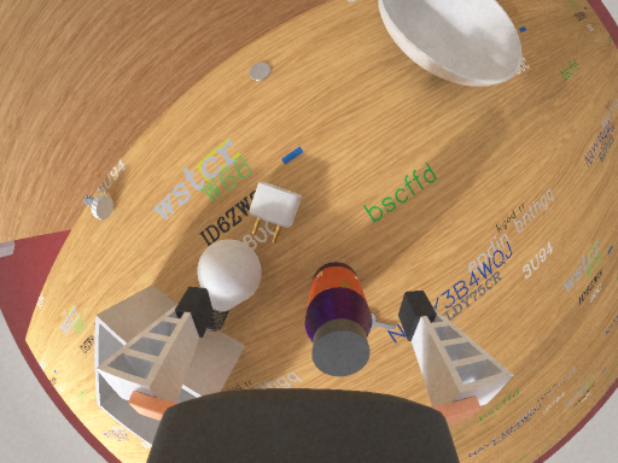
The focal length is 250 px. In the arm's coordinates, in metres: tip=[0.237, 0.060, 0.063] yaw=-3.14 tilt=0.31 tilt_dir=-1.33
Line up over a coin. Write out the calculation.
Coin: at (260, 71)
Spot straight below the gripper: (315, 255)
Gap right in the picture ~ -0.057 m
Gap up in the picture ~ 0.174 m
Picture right, in the arm's axes = (cos(yaw), sin(yaw)) = (cos(-3.14), sin(-3.14)) = (-1.000, -0.002)
Picture up, in the arm's axes = (-sin(yaw), cos(yaw)) = (0.002, -1.000)
Move = gap right * picture right + gap up * picture up = -0.057 * (-1.000, -0.002) + 0.174 * (0.002, -1.000) = (0.057, -0.174) m
Goal = tip + move = (0.237, 0.060) + (0.057, -0.174) = (0.294, -0.114) m
Distance to move = sqrt(0.057**2 + (-0.174)**2) = 0.183 m
Lined up already (within 0.02 m)? 0.183 >= 0.02, so no
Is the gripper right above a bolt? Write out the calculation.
Bolt: at (100, 205)
Spot straight below the gripper: (315, 255)
Gap right in the picture ~ -0.239 m
Gap up in the picture ~ 0.046 m
Picture right, in the arm's axes = (cos(yaw), sin(yaw)) = (cos(-3.14), sin(-3.14)) = (-1.000, -0.002)
Picture up, in the arm's axes = (-sin(yaw), cos(yaw)) = (0.002, -1.000)
Move = gap right * picture right + gap up * picture up = -0.239 * (-1.000, -0.002) + 0.046 * (0.002, -1.000) = (0.239, -0.046) m
Goal = tip + move = (0.237, 0.060) + (0.239, -0.046) = (0.476, 0.014) m
Distance to move = sqrt(0.239**2 + (-0.046)**2) = 0.243 m
Lined up (within 0.02 m)? 0.243 >= 0.02, so no
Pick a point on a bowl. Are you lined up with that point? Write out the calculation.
Bowl: at (455, 39)
Spot straight below the gripper: (315, 255)
Gap right in the picture ~ 0.146 m
Gap up in the picture ~ 0.234 m
Picture right, in the arm's axes = (cos(yaw), sin(yaw)) = (cos(-3.14), sin(-3.14)) = (-1.000, -0.002)
Picture up, in the arm's axes = (-sin(yaw), cos(yaw)) = (0.002, -1.000)
Move = gap right * picture right + gap up * picture up = 0.146 * (-1.000, -0.002) + 0.234 * (0.002, -1.000) = (-0.146, -0.234) m
Goal = tip + move = (0.237, 0.060) + (-0.146, -0.234) = (0.091, -0.174) m
Distance to move = sqrt((-0.146)**2 + (-0.234)**2) = 0.276 m
Lined up (within 0.02 m)? 0.276 >= 0.02, so no
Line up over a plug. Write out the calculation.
Plug: at (274, 206)
Spot straight below the gripper: (315, 255)
Gap right in the picture ~ -0.033 m
Gap up in the picture ~ 0.043 m
Picture right, in the arm's axes = (cos(yaw), sin(yaw)) = (cos(-3.14), sin(-3.14)) = (-1.000, -0.002)
Picture up, in the arm's axes = (-sin(yaw), cos(yaw)) = (0.002, -1.000)
Move = gap right * picture right + gap up * picture up = -0.033 * (-1.000, -0.002) + 0.043 * (0.002, -1.000) = (0.033, -0.043) m
Goal = tip + move = (0.237, 0.060) + (0.033, -0.043) = (0.270, 0.017) m
Distance to move = sqrt(0.033**2 + (-0.043)**2) = 0.054 m
Lined up already (within 0.02 m)? 0.054 >= 0.02, so no
